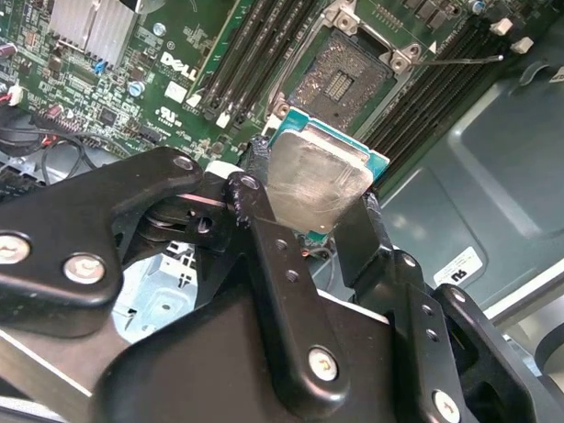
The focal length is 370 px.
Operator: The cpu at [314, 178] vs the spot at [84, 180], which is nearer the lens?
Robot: spot at [84, 180]
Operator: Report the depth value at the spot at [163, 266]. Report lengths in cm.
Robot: 25.5
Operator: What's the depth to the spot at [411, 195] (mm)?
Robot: 281
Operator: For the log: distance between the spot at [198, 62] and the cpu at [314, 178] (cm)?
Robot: 15.5
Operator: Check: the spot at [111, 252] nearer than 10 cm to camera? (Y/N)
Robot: Y
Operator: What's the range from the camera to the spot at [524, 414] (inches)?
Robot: 3.2
